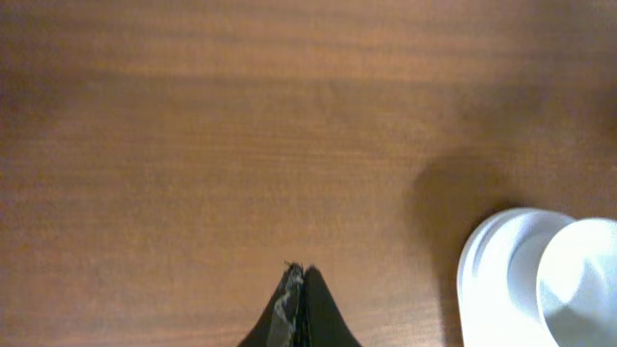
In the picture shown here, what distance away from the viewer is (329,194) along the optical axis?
1.034 ft

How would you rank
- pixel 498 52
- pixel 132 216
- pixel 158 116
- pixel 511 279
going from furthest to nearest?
pixel 498 52 > pixel 158 116 > pixel 132 216 > pixel 511 279

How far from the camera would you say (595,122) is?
369 mm

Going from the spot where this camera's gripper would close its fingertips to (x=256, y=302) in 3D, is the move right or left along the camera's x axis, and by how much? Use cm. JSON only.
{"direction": "left", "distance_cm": 4.7}

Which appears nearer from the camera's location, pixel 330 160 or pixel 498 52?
pixel 330 160

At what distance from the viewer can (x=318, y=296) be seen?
0.07 metres

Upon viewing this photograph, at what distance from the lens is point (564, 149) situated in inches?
14.02

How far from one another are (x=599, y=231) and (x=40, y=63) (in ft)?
1.77

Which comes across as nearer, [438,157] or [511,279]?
[511,279]

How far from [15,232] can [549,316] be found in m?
0.48

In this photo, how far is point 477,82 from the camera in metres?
0.36

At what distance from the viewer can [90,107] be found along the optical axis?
0.31 meters

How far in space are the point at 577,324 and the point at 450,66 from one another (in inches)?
11.08

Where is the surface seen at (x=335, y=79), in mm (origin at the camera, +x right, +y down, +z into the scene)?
(29, -104, 343)

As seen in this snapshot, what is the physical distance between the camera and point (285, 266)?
0.973 ft

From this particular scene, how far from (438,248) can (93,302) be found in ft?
1.07

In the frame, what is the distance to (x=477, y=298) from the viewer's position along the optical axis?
0.28 m

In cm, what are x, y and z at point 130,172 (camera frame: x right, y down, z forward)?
(-17.1, -0.2, 29.8)

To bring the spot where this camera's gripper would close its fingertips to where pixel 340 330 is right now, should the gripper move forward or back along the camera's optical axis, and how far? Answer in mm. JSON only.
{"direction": "back", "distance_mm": 38}

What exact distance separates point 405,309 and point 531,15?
393 mm

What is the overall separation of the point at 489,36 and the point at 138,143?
16.43 inches

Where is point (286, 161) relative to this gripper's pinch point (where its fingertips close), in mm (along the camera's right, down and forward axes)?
(-22, -47, 222)

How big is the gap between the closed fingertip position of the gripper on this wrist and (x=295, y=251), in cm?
20.9

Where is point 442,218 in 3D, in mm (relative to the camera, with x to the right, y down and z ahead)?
(138, 46, 323)

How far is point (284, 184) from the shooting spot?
0.31 meters

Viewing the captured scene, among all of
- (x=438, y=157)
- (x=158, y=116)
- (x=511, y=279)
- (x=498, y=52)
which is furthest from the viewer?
(x=498, y=52)
